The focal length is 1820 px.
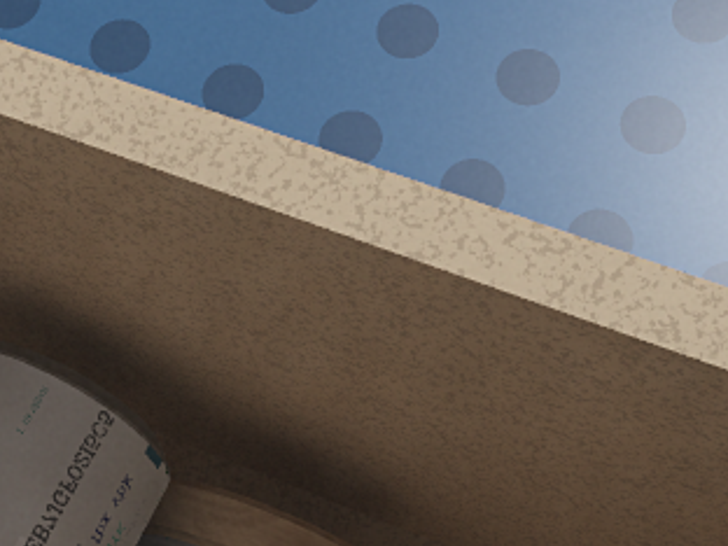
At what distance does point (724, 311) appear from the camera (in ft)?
0.98

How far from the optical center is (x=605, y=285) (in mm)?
301

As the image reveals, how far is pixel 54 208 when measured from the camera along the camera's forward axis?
1.190ft

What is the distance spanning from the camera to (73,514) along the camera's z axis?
411 mm

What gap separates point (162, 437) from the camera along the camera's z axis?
20.70 inches

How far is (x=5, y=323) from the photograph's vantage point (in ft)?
1.56

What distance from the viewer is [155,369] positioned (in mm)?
455

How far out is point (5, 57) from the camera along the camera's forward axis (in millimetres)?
326
